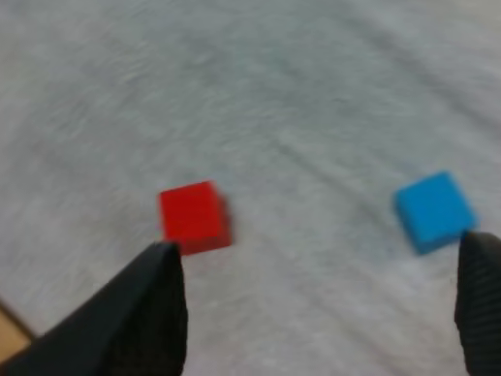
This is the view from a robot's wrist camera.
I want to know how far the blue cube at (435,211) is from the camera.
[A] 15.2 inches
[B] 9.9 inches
[A]
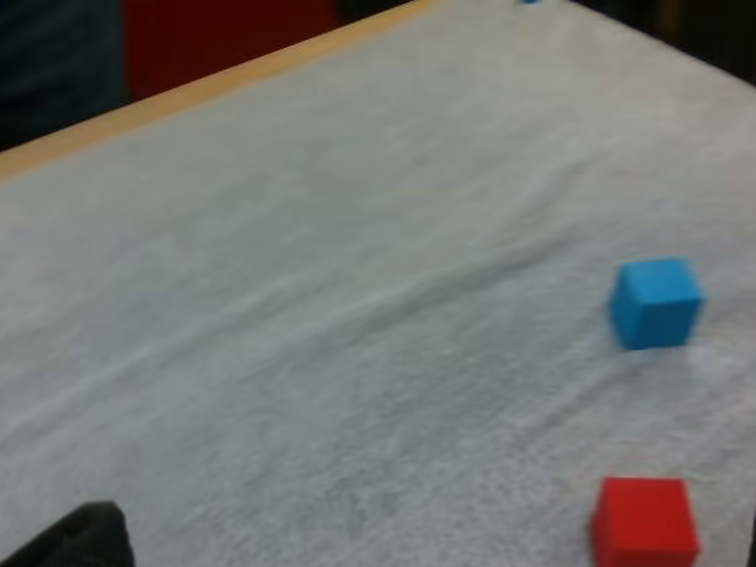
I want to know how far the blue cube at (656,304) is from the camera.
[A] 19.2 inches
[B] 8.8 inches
[A]
